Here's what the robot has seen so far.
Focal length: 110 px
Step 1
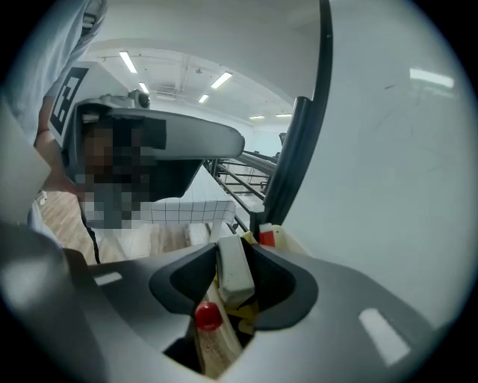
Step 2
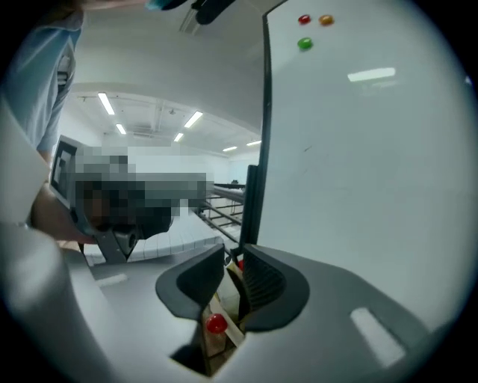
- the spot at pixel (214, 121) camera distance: 4092 millimetres
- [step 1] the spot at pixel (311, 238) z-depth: 116 millimetres
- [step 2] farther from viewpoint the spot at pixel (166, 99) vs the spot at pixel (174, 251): the spot at pixel (166, 99)
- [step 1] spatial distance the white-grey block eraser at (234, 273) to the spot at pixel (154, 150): 114 millimetres
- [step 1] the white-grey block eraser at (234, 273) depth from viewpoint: 85 millimetres
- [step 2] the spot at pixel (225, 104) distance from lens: 1638 millimetres
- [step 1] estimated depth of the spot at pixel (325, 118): 94 millimetres
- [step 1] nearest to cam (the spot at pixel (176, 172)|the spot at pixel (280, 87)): the spot at pixel (176, 172)
